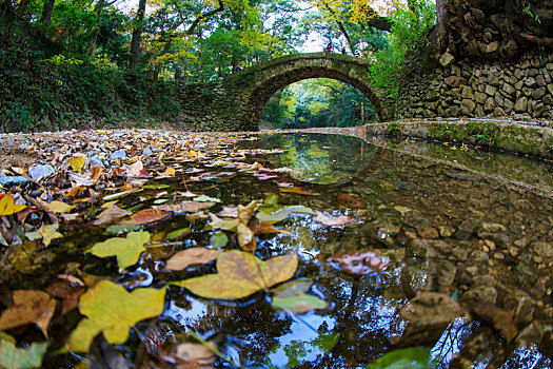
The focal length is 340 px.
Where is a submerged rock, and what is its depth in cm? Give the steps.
Pixel: (428, 318)
Endpoints: (396, 343), (453, 299)
Size in pixels = sqrt((453 - 396)^2 + (343 - 299)^2) = 72 px
Physical size: about 8.0 cm
Distance from the camera = focal length * physical size / size in pixels = 340 * 8.0 / 72 = 37.8 cm
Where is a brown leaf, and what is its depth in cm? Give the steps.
Pixel: (192, 257)
Endpoints: (166, 264), (221, 251)
Size in pixels = sqrt((221 - 166)^2 + (264 - 251)^2) = 57 px
Physical size: about 7.8 cm
Distance from the camera = focal length * physical size / size in pixels = 340 * 7.8 / 57 = 46.5 cm
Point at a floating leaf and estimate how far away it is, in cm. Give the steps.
Pixel: (241, 275)
Endpoints: (174, 284), (297, 264)
Size in pixels = sqrt((297 - 174)^2 + (284 - 264)^2) = 125 px
Physical size: about 15.5 cm
Distance from the camera = focal length * physical size / size in pixels = 340 * 15.5 / 125 = 42.2 cm
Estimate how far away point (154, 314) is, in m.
0.364
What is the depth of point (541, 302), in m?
0.400
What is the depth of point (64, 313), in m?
0.356
